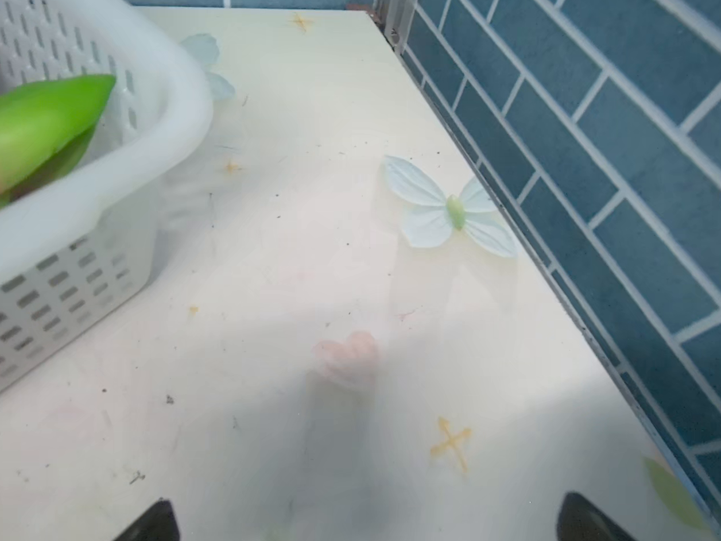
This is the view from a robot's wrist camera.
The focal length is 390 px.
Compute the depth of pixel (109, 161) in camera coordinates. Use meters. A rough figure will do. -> 0.11 m.
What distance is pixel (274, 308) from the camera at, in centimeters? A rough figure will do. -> 22 cm.
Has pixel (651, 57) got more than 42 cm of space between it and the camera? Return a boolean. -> False
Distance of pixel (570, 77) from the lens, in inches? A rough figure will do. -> 12 in.
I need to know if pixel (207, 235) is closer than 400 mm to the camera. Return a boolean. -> True
